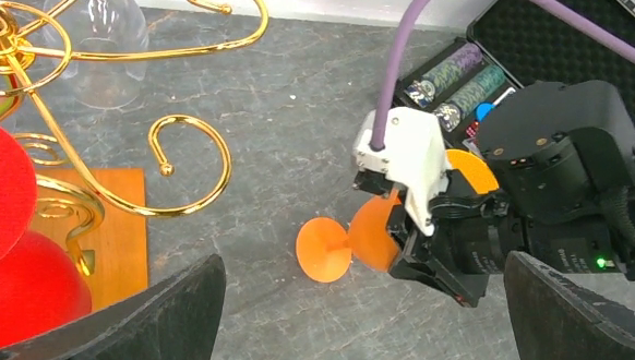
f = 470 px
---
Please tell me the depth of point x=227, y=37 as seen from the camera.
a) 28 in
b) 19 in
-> a) 28 in
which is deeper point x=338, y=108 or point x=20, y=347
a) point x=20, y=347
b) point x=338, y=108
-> b) point x=338, y=108
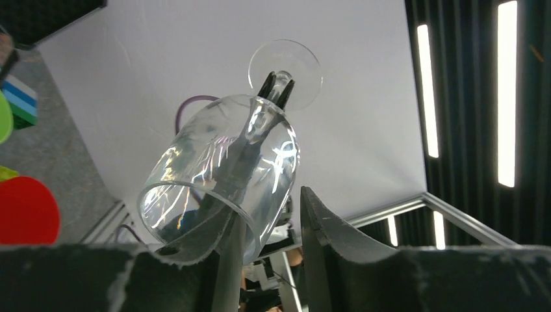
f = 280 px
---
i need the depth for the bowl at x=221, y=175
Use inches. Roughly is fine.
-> 5 in
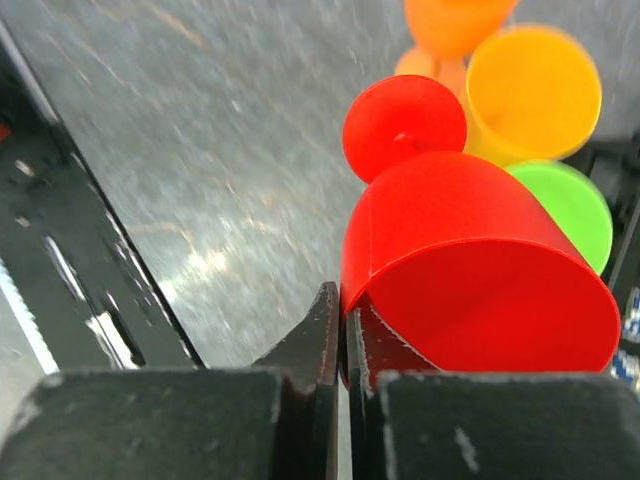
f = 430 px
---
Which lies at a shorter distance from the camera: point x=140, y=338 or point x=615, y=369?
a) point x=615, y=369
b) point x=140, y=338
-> a) point x=615, y=369
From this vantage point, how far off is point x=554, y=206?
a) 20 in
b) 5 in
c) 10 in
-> c) 10 in
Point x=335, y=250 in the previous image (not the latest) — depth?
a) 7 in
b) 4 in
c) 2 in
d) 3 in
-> d) 3 in
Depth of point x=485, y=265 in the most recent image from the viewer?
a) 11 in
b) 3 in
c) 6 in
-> c) 6 in
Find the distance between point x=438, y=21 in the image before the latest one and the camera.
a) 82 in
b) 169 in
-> a) 82 in
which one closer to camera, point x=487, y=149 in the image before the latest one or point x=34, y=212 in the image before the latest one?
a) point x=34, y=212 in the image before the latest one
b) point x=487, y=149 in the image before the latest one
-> a) point x=34, y=212 in the image before the latest one
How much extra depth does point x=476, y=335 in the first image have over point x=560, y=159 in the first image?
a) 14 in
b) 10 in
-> a) 14 in
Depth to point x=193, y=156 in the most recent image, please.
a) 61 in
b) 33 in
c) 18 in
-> c) 18 in
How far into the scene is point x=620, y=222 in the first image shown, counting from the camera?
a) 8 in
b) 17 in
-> a) 8 in
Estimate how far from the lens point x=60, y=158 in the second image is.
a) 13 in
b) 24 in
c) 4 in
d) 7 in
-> b) 24 in
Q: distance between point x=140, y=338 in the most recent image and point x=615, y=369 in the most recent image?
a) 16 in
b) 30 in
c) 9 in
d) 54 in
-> a) 16 in
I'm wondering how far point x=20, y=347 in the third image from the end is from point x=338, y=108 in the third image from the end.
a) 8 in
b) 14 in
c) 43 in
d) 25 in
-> d) 25 in
